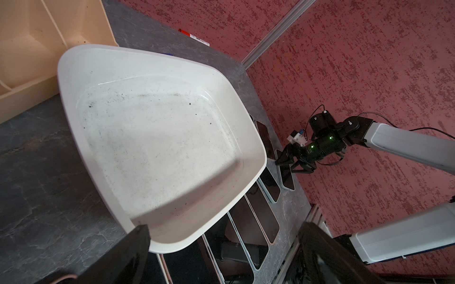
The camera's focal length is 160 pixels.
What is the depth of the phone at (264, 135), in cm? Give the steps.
Physical span ≈ 14.6 cm
Endpoints: (260, 122), (272, 159)
Apparent span = √((272 − 260)² + (159 − 122)²) = 39 px
Distance from the camera = focal length × physical span / apparent span = 160 × 14.6 / 39 = 59.9 cm
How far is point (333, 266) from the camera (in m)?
0.070
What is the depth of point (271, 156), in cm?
59.3
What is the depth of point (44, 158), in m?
0.193
